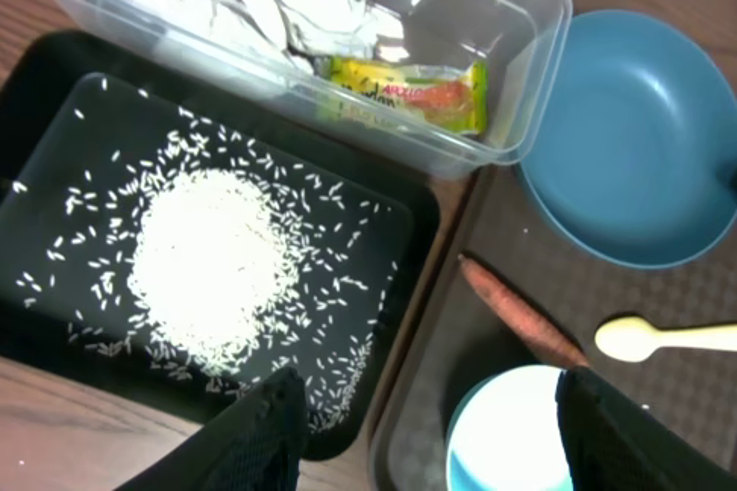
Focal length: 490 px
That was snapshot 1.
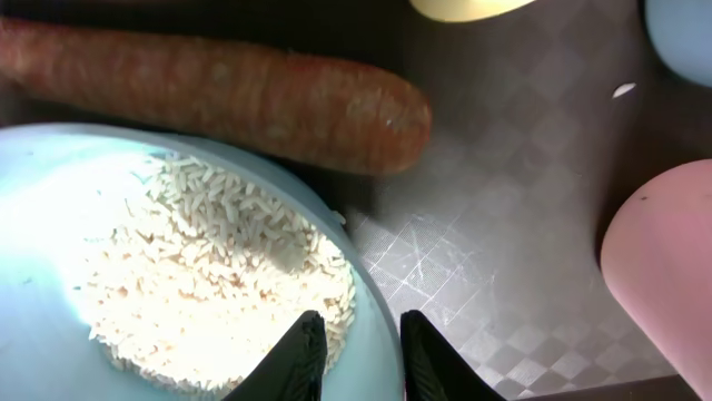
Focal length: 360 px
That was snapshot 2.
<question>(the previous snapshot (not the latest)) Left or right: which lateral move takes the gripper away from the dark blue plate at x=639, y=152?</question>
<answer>Left</answer>
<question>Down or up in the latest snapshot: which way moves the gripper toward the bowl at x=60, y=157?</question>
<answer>Up</answer>
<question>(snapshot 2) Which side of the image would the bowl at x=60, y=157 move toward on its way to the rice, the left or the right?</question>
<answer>Right</answer>
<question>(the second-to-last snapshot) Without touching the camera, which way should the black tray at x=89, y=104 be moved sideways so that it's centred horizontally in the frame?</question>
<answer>Right</answer>
